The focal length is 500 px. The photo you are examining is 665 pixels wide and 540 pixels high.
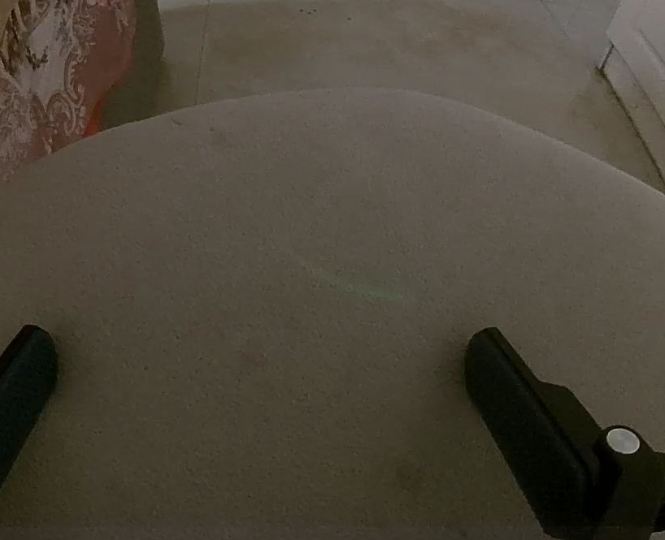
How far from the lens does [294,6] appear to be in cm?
90.8

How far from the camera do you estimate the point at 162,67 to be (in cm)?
78.1

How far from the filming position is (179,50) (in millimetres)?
805

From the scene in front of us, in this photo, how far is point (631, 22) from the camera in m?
0.80

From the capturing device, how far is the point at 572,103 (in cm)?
86.0

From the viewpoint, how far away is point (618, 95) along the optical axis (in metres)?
0.90

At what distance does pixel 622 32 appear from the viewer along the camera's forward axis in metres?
0.83
